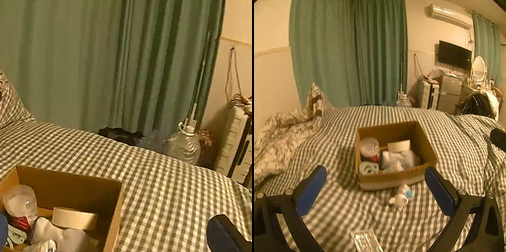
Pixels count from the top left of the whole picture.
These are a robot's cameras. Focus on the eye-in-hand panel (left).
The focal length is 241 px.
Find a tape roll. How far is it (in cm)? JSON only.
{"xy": [74, 218], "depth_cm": 40.2}
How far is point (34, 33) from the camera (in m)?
1.13
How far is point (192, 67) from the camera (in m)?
2.06
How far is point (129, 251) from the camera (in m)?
0.42
